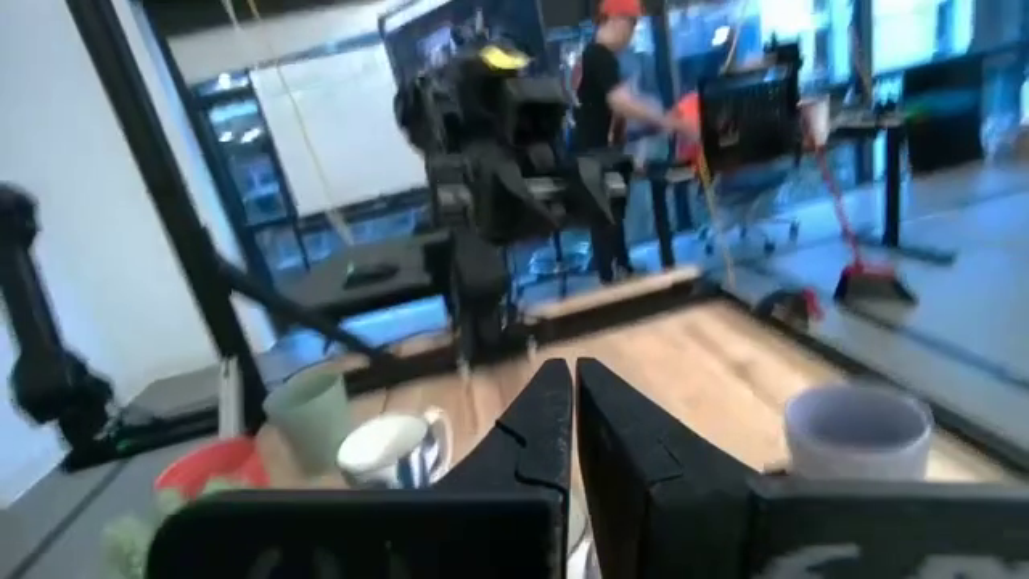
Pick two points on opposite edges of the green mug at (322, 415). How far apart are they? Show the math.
True span ≈ 8.0 cm
Endpoints: (285, 440), (346, 399)
Apparent span = √((346 − 285)² + (440 − 399)²) = 73 px
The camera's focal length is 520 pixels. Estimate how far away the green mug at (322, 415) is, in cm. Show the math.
Depth = focal length × true span ÷ apparent span = 520 × 8.0 ÷ 73 = 57.0 cm
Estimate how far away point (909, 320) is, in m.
2.336
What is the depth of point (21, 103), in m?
2.746
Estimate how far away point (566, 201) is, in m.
0.448
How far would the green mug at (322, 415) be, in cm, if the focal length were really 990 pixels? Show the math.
Depth = focal length × true span ÷ apparent span = 990 × 8.0 ÷ 73 = 108.5 cm
